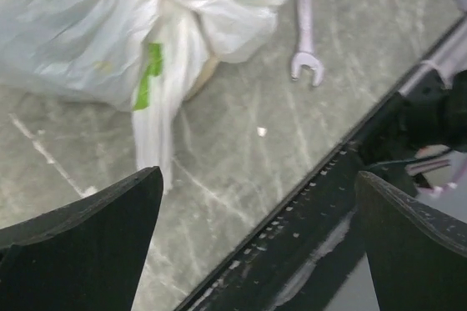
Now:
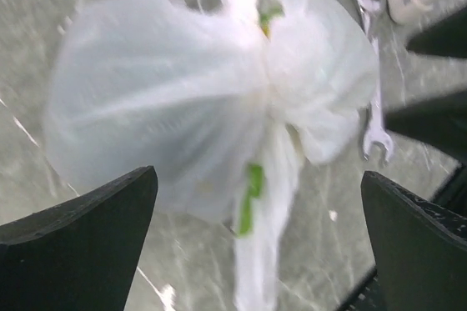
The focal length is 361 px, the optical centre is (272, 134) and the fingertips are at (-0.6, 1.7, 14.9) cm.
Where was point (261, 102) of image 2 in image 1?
out of view
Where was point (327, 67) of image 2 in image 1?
out of view
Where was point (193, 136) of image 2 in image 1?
[86, 11]
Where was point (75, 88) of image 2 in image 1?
out of view
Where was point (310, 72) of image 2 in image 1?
out of view
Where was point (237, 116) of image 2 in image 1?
out of view
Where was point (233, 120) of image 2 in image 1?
out of view
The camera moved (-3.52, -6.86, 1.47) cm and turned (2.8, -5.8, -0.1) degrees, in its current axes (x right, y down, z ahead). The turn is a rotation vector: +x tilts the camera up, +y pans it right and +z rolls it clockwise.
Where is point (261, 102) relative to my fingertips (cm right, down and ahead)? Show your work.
Match in image 1: out of view, so can't triangulate
Depth by eye ~ 21.7 cm
Right of the camera = (x - centre x) * depth / focal length = (261 - 272) * 21.7 / 361 = -0.7 cm
Down from the camera = (y - centre y) * depth / focal length = (102 - 134) * 21.7 / 361 = -1.9 cm
From the fingertips = (right, down, depth) - fingertips = (-0.7, -1.9, 21.7) - (-0.6, 1.7, 14.9) = (-0.1, -3.6, 6.8) cm
Between the fingers? no
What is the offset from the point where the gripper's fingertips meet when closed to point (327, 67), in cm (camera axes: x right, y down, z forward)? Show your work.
Match in image 1: out of view, so can't triangulate
Depth by eye ~ 22.5 cm
Right of the camera = (x - centre x) * depth / focal length = (327 - 272) * 22.5 / 361 = 3.4 cm
Down from the camera = (y - centre y) * depth / focal length = (67 - 134) * 22.5 / 361 = -4.2 cm
From the fingertips = (right, down, depth) - fingertips = (3.4, -4.2, 22.5) - (-0.6, 1.7, 14.9) = (4.0, -5.9, 7.6) cm
Between the fingers? no
